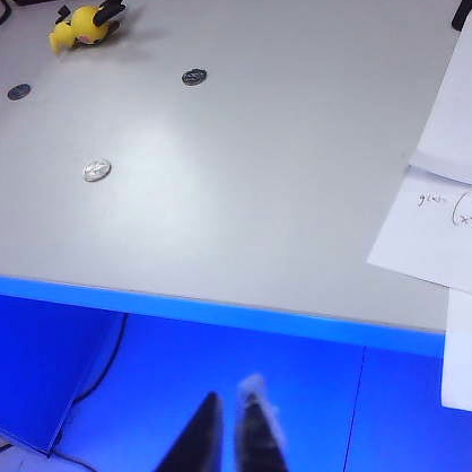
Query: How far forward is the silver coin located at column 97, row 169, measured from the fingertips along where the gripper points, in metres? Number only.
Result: 0.235
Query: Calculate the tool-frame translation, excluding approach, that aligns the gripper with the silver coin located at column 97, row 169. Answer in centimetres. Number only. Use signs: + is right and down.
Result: -11.5, 7.9
